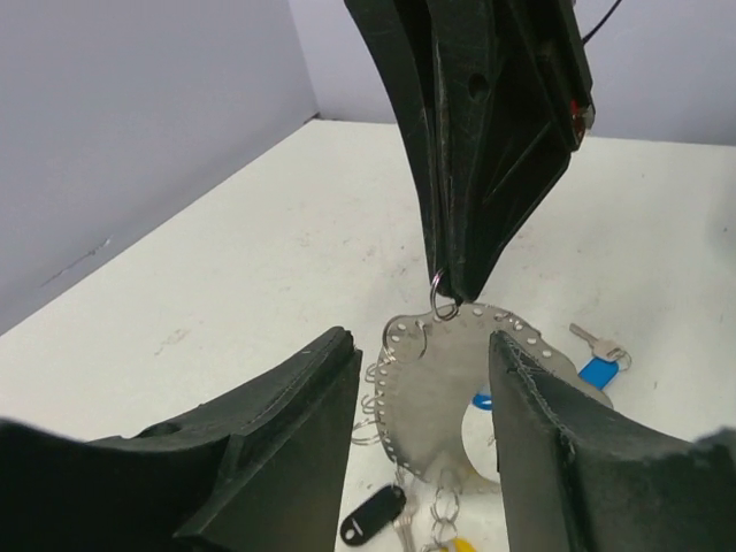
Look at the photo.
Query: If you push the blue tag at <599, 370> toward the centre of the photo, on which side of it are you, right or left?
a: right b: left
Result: a
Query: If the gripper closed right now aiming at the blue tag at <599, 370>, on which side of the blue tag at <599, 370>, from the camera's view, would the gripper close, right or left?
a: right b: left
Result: b
